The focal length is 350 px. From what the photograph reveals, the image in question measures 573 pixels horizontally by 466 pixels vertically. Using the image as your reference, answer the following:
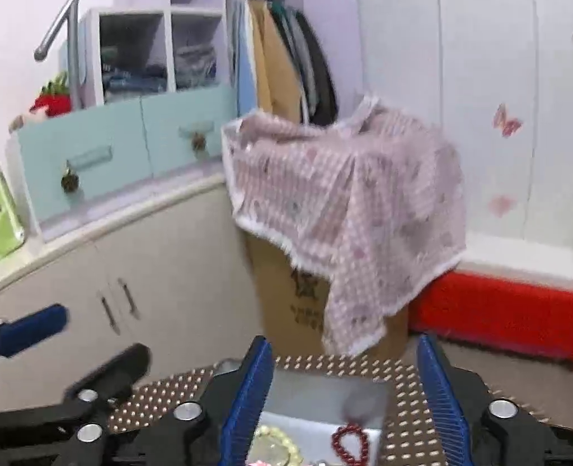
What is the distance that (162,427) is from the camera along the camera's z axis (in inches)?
2.82

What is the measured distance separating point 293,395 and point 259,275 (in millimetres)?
943

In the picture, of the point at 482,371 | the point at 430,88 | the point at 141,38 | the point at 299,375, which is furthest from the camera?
the point at 430,88

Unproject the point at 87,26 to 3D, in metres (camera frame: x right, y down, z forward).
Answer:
(-0.589, -0.589, 0.734)

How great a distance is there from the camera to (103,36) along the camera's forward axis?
88.6cm

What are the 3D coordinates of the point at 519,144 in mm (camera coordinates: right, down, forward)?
(921, -386, 1143)

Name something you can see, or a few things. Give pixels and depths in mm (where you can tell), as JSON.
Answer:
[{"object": "tin", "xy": [317, 441], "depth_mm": 258}, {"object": "red bead bracelet", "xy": [352, 452]}, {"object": "pale bead bracelet", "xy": [276, 449]}]

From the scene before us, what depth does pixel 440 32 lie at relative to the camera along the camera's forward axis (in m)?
1.172

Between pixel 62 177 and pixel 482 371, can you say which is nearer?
pixel 62 177

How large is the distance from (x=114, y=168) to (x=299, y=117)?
71.8cm

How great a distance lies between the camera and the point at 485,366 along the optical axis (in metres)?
1.117

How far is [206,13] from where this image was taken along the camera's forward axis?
102.2cm

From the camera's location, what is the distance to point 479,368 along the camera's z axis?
1113 mm

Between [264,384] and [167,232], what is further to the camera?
[167,232]

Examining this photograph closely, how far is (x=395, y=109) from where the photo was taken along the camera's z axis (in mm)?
1339

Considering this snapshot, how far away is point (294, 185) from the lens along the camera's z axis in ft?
3.038

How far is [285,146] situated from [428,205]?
19.68 inches

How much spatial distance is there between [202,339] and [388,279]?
62.1cm
